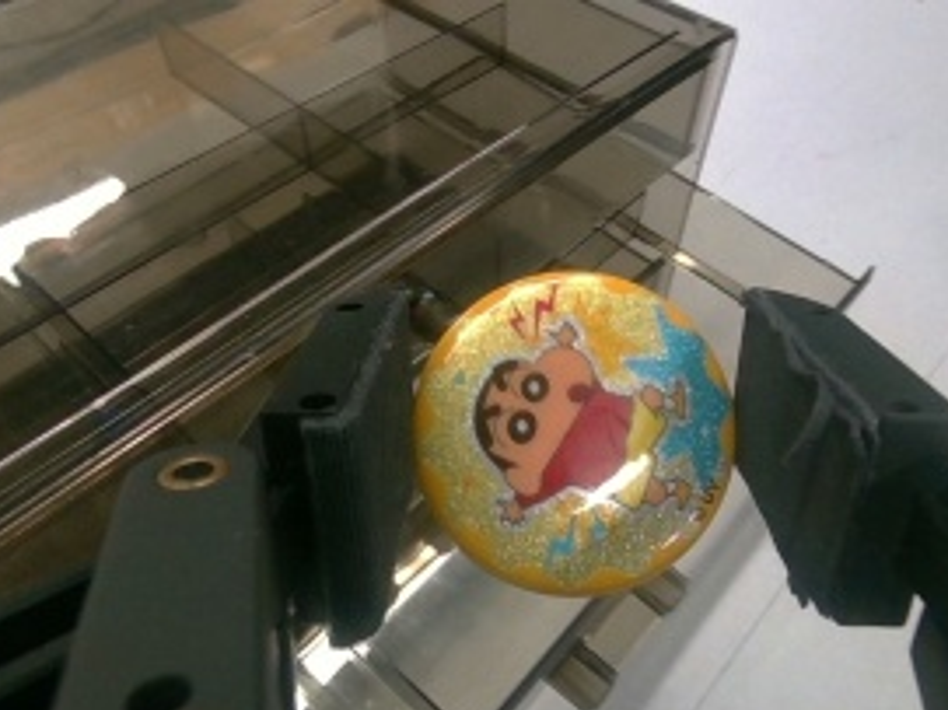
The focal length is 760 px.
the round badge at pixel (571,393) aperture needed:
4cm.
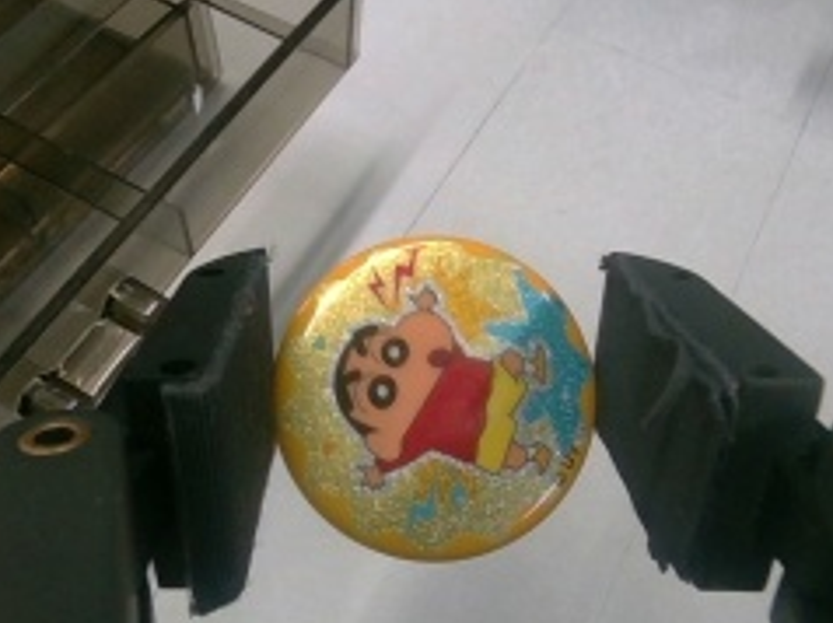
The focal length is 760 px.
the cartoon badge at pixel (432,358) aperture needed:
4cm.
